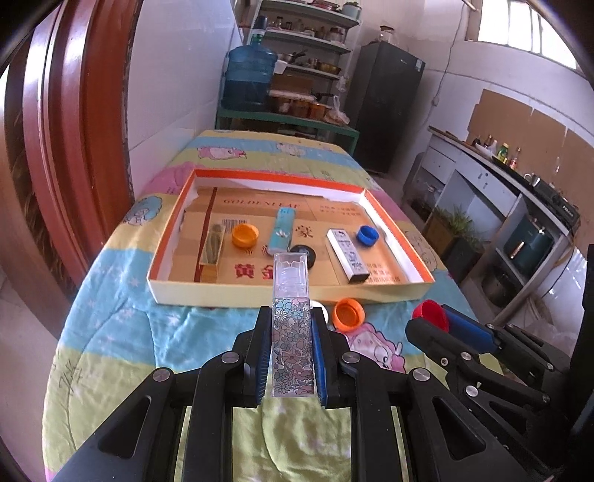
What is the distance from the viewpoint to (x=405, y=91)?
1.686 meters

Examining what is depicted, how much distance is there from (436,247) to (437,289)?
4.205 feet

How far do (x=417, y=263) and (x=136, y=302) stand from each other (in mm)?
323

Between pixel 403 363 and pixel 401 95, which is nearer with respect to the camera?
pixel 403 363

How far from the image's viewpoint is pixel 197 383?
0.064 meters

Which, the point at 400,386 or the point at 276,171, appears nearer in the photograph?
the point at 400,386

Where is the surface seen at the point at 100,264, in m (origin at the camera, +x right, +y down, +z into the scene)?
(-0.216, 0.012, 0.189)

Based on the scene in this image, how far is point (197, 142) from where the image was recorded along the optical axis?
53.8 cm

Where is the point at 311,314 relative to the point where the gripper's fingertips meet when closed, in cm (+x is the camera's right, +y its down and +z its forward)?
(1.0, -0.3, -1.4)

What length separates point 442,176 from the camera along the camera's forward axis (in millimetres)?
1248

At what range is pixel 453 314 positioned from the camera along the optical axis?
0.440 feet

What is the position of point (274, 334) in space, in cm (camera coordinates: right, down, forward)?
(-0.9, 4.0, 11.0)

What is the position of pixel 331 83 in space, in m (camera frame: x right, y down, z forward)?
(0.418, -1.850, 1.951)

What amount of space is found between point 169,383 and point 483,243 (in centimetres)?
157.1

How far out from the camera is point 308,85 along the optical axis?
43.04 inches

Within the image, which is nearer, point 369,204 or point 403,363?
point 403,363

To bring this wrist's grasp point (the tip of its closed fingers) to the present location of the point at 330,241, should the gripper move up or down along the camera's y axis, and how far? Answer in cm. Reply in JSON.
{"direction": "up", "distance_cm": 5.0}

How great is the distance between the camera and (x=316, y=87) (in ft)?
6.517

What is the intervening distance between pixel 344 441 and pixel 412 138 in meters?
2.721

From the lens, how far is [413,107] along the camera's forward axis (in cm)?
193.0

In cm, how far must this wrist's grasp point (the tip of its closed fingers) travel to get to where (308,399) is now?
8.1

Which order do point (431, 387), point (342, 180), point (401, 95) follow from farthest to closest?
point (401, 95), point (342, 180), point (431, 387)

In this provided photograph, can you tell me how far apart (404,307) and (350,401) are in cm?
20.7

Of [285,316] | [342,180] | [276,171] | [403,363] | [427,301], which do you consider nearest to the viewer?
[285,316]

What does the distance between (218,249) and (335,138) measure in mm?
2522

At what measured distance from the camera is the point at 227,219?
0.282 metres

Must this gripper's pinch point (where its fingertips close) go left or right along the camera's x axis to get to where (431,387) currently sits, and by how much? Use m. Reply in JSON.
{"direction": "right", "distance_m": 0.047}
